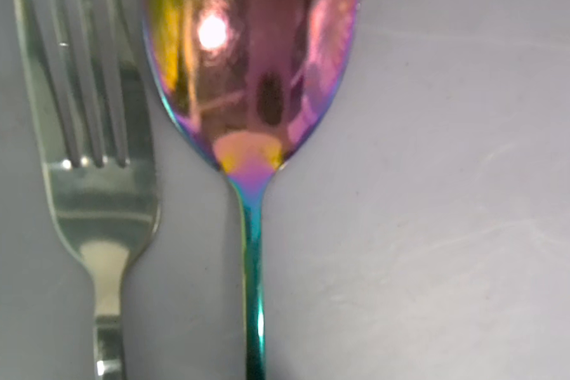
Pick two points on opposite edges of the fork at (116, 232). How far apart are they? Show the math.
Physical size ≈ 2.0 cm
Edges: (63, 242), (155, 226)
Size in pixels = √((155 - 63)² + (242 - 226)²) = 93 px
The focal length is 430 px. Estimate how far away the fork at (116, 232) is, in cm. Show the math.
Distance = focal length × physical size / size in pixels = 430 × 2.0 / 93 = 9.2 cm
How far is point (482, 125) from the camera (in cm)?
9.4
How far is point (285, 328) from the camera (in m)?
0.10
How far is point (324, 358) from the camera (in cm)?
10.2
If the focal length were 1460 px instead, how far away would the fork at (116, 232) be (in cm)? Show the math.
Distance = focal length × physical size / size in pixels = 1460 × 2.0 / 93 = 31.4 cm
